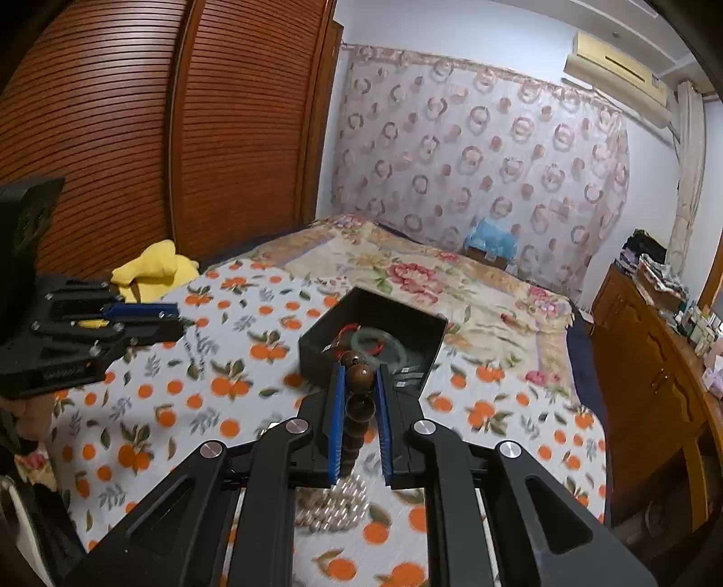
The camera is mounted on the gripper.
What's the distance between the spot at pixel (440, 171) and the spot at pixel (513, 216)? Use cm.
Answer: The distance is about 63 cm.
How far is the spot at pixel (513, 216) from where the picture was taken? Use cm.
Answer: Around 173 cm.
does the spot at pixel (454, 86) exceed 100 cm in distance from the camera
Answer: yes
